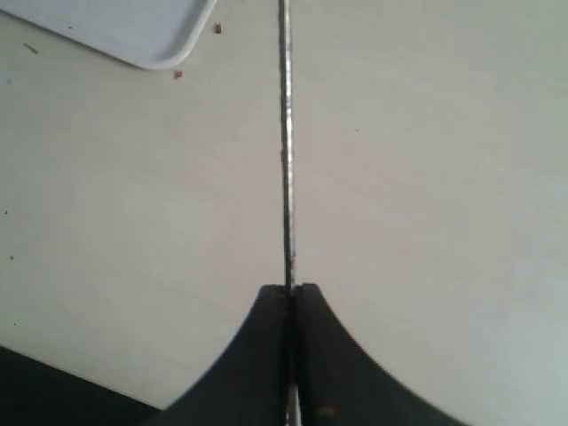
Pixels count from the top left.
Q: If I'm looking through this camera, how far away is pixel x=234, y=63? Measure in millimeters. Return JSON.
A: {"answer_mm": 357}
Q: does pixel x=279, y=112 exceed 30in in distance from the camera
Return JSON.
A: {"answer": false}
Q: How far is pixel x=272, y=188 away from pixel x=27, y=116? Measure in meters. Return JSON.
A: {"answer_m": 0.20}
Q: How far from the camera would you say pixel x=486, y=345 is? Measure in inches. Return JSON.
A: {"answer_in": 13}
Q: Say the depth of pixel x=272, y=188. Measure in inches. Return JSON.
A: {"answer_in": 13}
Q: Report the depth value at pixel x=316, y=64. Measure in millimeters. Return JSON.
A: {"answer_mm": 358}
